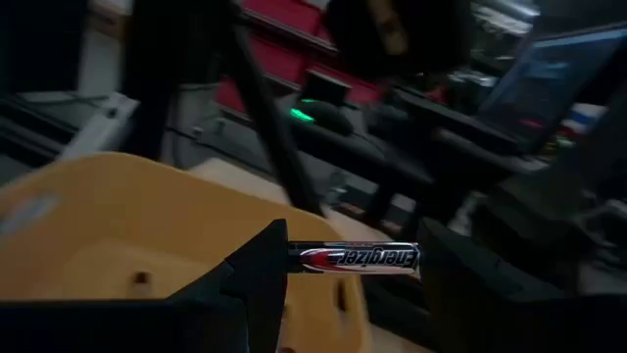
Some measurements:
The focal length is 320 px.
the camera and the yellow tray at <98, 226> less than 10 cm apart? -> no
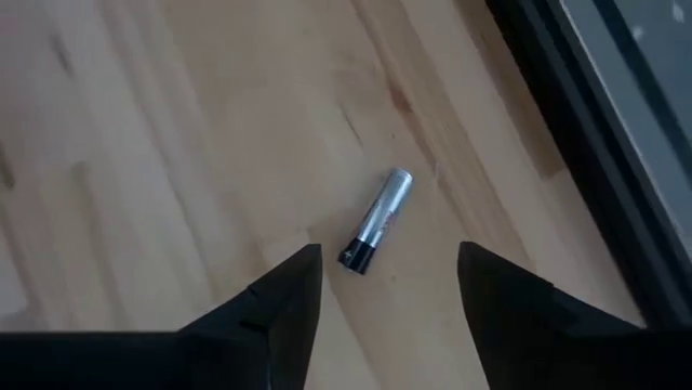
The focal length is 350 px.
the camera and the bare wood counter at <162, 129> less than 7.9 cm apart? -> no
